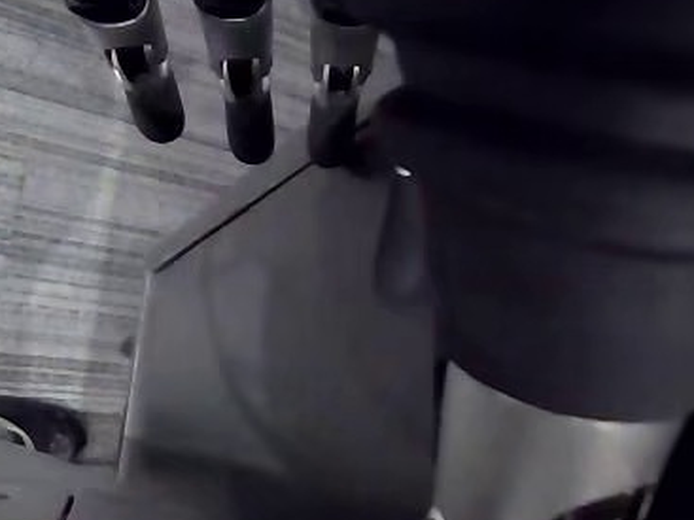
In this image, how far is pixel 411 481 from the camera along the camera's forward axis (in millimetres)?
128

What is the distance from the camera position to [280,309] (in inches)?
8.06

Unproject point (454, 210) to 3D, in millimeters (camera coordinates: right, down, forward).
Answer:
(12, -6, 62)

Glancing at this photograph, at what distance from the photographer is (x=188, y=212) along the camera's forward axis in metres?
0.629

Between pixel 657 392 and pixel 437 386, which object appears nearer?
pixel 657 392

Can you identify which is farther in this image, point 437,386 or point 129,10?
point 129,10

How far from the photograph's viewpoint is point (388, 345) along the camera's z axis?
14.6 cm

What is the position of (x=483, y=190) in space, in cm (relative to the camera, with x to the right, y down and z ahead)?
(1.4, -0.7, 5.8)

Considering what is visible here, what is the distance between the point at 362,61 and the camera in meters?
0.141

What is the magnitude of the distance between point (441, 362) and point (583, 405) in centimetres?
2.1

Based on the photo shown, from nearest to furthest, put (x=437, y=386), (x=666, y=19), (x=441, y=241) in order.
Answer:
(x=666, y=19) < (x=441, y=241) < (x=437, y=386)

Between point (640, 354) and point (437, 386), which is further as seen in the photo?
point (437, 386)

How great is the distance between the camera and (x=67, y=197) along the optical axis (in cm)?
57.2

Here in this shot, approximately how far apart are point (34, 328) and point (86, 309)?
4.6 centimetres

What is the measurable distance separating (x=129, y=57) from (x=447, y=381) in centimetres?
10.9

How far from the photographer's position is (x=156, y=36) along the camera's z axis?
0.445ft

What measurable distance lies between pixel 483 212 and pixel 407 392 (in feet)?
0.275

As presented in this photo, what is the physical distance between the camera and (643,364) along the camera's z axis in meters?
0.062

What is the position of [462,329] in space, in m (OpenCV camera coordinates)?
(0.014, 0.008, 0.070)

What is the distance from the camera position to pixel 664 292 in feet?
0.188

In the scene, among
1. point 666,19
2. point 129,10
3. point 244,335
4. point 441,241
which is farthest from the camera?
point 244,335

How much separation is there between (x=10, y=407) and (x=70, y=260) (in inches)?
5.62

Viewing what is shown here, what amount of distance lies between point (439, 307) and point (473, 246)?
0.045 ft
